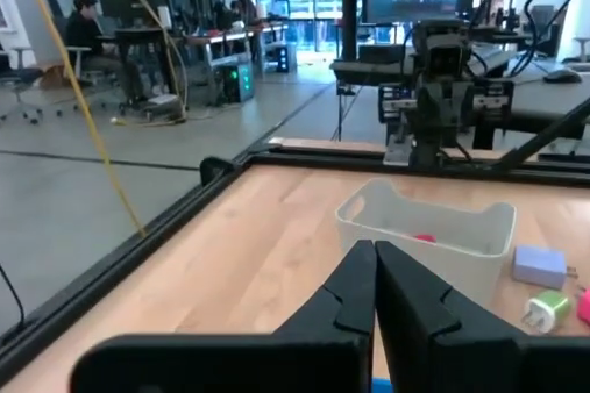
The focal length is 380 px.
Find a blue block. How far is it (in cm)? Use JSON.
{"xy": [539, 264], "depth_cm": 45.0}
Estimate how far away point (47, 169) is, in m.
2.871
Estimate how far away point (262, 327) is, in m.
0.411
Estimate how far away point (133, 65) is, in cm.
367.3
